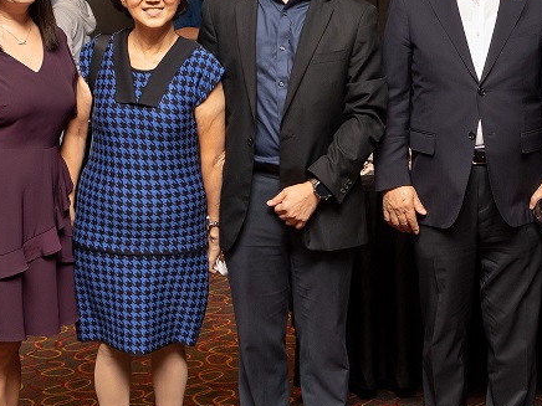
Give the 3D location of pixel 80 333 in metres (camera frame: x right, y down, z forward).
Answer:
(-0.50, 0.35, 2.88)

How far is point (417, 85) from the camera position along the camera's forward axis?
271 cm

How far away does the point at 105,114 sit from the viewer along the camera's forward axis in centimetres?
271

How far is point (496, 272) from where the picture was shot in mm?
2760

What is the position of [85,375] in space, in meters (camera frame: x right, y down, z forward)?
(-0.68, 0.64, 4.01)

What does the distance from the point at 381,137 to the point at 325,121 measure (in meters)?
0.16

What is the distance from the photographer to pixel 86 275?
280 centimetres

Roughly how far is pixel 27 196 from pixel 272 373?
808mm

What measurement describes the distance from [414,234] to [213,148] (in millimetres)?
588

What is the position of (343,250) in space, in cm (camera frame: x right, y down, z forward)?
(20, 13, 281)

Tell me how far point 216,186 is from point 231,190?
0.30 ft

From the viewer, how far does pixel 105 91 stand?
2.72 meters

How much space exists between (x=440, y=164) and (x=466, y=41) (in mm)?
333

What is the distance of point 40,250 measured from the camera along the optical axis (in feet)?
8.82

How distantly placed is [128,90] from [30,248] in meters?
0.46

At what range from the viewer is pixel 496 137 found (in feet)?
8.62

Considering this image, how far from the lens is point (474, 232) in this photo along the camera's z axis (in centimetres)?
273

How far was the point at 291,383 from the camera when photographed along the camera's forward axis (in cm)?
376
